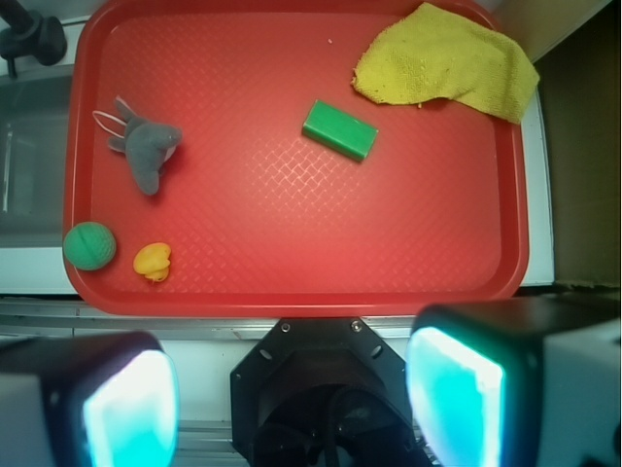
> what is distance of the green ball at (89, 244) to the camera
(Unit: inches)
Maybe 9.8 inches.
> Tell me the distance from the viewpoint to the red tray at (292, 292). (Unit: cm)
It's about 28.4 centimeters away.
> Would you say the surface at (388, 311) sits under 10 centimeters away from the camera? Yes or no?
no
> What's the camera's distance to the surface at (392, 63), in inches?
It's 11.5 inches away.
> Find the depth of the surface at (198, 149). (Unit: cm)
The surface at (198, 149) sits about 29.0 centimeters away.
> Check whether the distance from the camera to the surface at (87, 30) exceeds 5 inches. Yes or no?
yes
